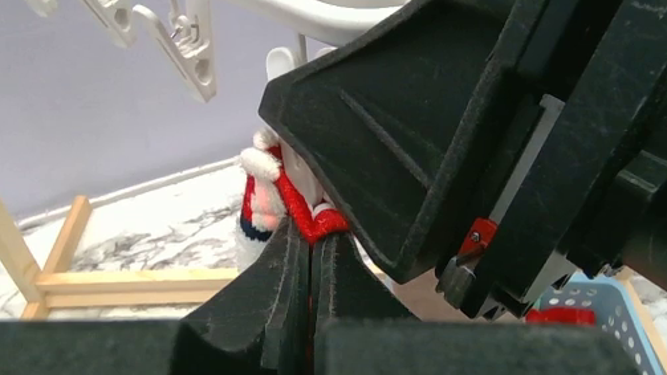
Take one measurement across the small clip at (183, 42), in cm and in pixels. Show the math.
Physical size ~ 2.1 cm
Opposite edges: (167, 55), (210, 24)
Size in the image = sqrt((210 - 167)**2 + (55 - 24)**2) = 53 px
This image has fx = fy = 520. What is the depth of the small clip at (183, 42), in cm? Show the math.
Distance from the camera = focal length * physical size / size in the image = 520 * 2.1 / 53 = 20.6 cm
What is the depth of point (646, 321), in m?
0.508
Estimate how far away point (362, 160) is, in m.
0.135
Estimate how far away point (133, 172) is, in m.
0.651
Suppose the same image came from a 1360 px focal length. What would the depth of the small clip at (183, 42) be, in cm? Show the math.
Distance from the camera = focal length * physical size / size in the image = 1360 * 2.1 / 53 = 53.9 cm
